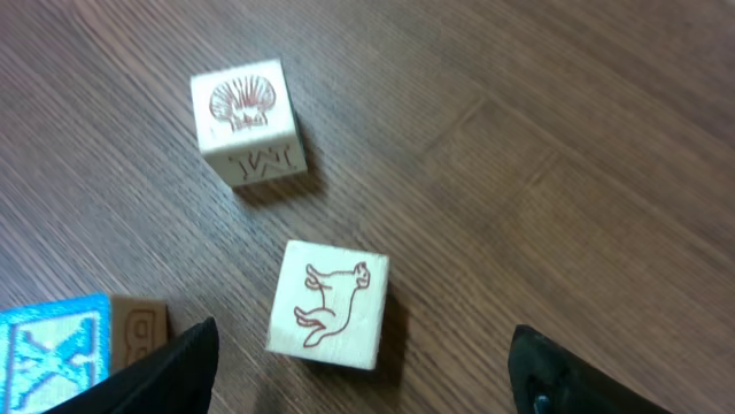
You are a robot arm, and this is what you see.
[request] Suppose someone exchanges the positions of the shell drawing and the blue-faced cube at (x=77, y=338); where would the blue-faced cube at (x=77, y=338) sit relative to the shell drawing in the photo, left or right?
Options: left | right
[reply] right
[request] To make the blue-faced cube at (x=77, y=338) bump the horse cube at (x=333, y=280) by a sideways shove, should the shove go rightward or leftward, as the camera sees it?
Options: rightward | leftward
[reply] rightward
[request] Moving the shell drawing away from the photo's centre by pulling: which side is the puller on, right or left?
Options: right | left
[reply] left
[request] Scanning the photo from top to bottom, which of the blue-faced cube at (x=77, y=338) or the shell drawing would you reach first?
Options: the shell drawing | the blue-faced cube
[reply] the shell drawing
